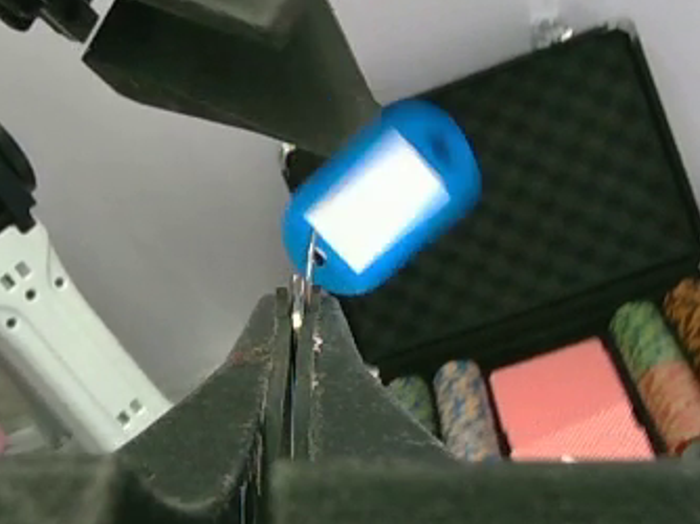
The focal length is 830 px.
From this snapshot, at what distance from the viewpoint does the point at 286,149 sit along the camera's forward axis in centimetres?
67.2

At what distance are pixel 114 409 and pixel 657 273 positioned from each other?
1.394 ft

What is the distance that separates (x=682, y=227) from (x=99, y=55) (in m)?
0.566

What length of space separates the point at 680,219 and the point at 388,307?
24.5 cm

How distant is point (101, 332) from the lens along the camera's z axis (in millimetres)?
485

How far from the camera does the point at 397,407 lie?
0.312 feet

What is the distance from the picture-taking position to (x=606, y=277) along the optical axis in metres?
0.671

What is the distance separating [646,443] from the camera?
55.1 cm

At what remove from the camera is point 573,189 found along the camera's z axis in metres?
0.659

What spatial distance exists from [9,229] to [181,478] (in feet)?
1.363

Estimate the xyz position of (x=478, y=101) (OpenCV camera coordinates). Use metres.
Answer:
(0.103, -0.128, 0.652)

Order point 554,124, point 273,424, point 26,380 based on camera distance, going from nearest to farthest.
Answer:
1. point 273,424
2. point 26,380
3. point 554,124

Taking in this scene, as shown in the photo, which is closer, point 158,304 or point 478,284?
point 478,284

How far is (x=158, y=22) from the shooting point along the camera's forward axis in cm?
18.7

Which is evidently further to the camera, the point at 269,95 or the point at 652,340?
the point at 652,340

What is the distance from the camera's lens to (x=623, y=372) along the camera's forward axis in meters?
0.615

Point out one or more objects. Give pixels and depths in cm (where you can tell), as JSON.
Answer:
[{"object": "case", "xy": [562, 191], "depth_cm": 66.1}, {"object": "thin silvery keyring", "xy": [311, 260]}]

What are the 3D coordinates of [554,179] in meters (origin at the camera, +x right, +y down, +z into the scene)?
(0.163, -0.067, 0.660)
